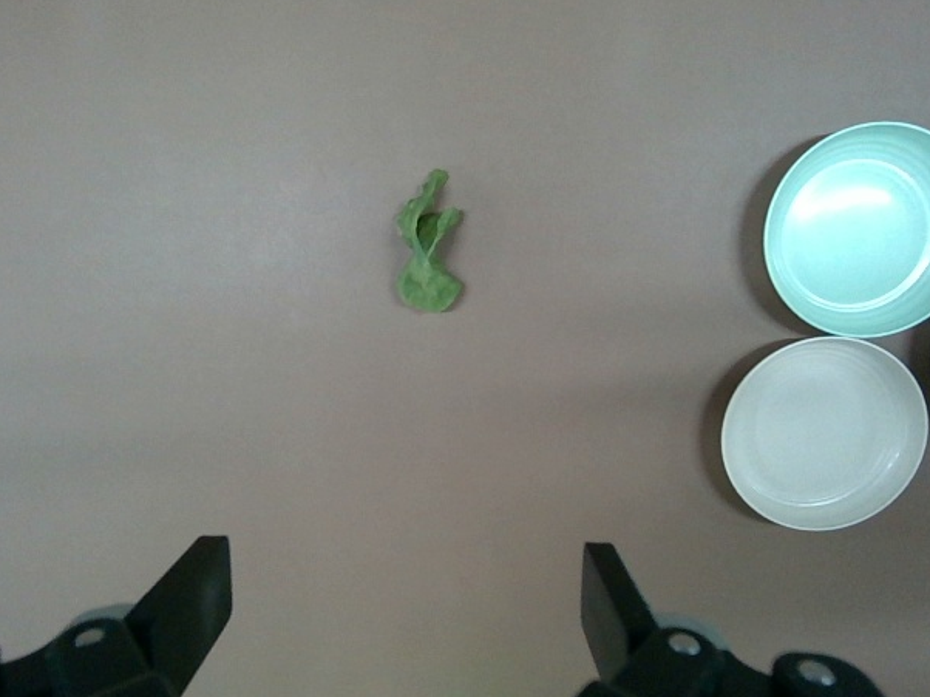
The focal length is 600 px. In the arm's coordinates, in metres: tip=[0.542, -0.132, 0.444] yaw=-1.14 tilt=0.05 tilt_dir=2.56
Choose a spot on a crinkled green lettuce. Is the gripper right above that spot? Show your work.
Crinkled green lettuce: pixel (428, 288)
Where the gripper would land: (453, 355)
Gap right in the image ≈ -0.021 m
Gap up in the image ≈ 0.069 m
Image right, in the arm's axes = (cos(yaw), sin(yaw)) = (cos(-1.14), sin(-1.14)) = (0.418, -0.909)
Image up, in the arm's axes = (-sin(yaw), cos(yaw)) = (0.909, 0.418)
Move = gap right * image right + gap up * image up = -0.021 * (0.418, -0.909) + 0.069 * (0.909, 0.418) = (0.054, 0.048) m
Goal = tip + move = (0.542, -0.132) + (0.054, 0.048) = (0.596, -0.084) m
Distance to move = sqrt(0.054^2 + 0.048^2) = 0.072 m
Lined up (within 0.02 m)? 0.072 >= 0.02, so no
